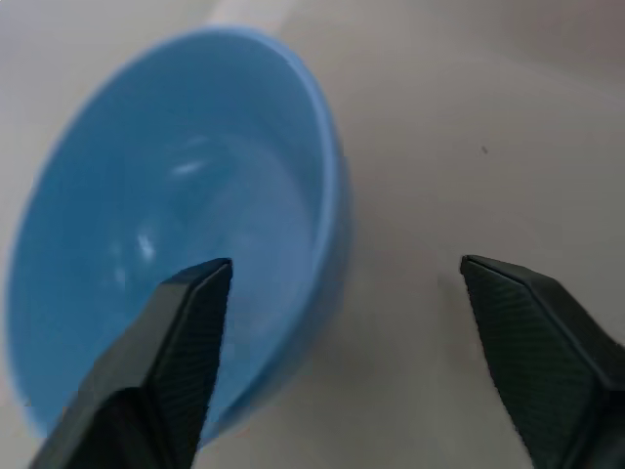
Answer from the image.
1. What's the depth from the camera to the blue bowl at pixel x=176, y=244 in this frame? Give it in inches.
The camera is 6.4 in from the blue bowl at pixel x=176, y=244.
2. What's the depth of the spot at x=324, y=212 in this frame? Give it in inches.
The camera is 3.6 in from the spot at x=324, y=212.
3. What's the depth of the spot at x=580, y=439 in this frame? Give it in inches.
The camera is 2.4 in from the spot at x=580, y=439.
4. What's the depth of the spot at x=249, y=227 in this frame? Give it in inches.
The camera is 5.7 in from the spot at x=249, y=227.
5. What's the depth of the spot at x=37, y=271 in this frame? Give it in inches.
The camera is 5.9 in from the spot at x=37, y=271.
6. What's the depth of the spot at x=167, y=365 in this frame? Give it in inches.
The camera is 2.4 in from the spot at x=167, y=365.
